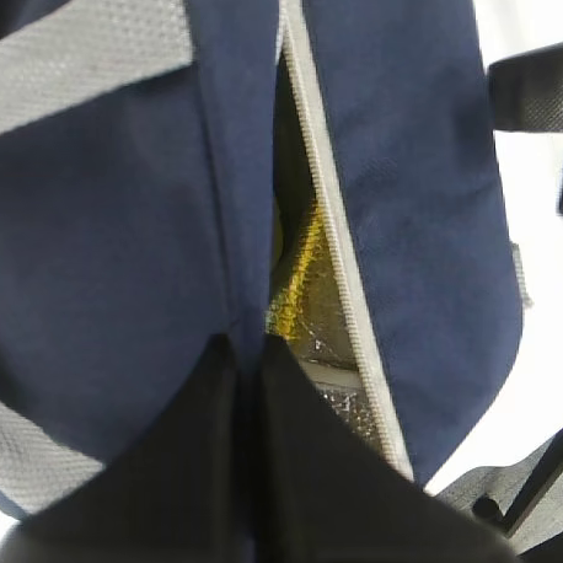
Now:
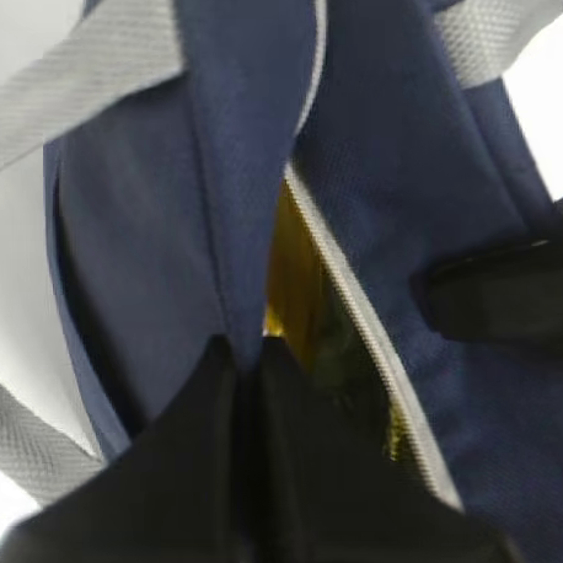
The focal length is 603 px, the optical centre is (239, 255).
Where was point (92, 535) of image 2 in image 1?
on the gripper
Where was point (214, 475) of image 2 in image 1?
on the gripper
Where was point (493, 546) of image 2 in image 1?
on the gripper
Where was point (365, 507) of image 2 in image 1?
on the gripper
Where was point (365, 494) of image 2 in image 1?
on the gripper
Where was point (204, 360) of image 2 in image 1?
on the gripper
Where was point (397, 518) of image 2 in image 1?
on the gripper
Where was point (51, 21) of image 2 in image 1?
out of view
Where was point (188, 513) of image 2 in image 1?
on the gripper
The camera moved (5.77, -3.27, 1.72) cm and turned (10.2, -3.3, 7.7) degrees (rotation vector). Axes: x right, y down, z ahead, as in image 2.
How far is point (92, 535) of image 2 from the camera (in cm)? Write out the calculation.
Match in image 1: it moves with the camera, so can't triangulate
Depth by eye ≈ 5.7 cm
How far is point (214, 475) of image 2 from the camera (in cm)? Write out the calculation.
Match in image 1: it moves with the camera, so can't triangulate
Depth by eye ≈ 7.2 cm
